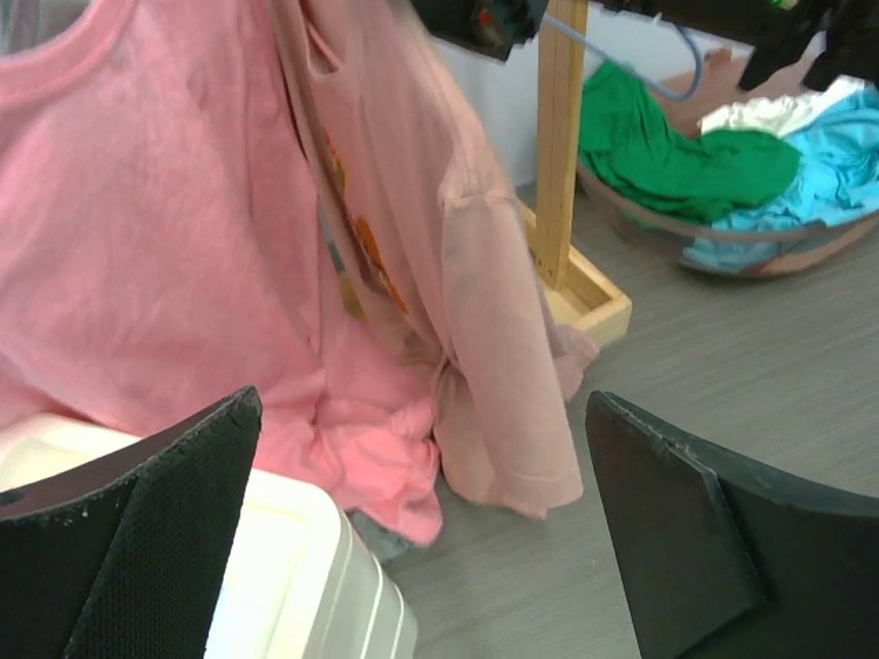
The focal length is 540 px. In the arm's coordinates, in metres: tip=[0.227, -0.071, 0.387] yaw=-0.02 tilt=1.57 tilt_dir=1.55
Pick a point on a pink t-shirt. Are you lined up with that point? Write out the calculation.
Pink t-shirt: at (169, 280)
Going straight down, the gripper lands at: (490, 648)
Offset right in the image ~ -0.184 m
Offset up in the image ~ 0.168 m
Image right, in the arm's axes = (cos(yaw), sin(yaw)) = (cos(-0.02), sin(-0.02)) = (1.000, -0.020)
Image up, in the arm's axes = (-sin(yaw), cos(yaw)) = (0.020, 1.000)
Move = offset right * image right + offset up * image up = -0.184 * (1.000, -0.020) + 0.168 * (0.020, 1.000) = (-0.181, 0.172) m
Target = tip + move = (0.227, -0.071) + (-0.181, 0.172) = (0.046, 0.101) m
Distance to move = sqrt((-0.181)**2 + 0.172**2) = 0.250 m
Lined up (within 0.02 m)? 0.250 >= 0.02, so no
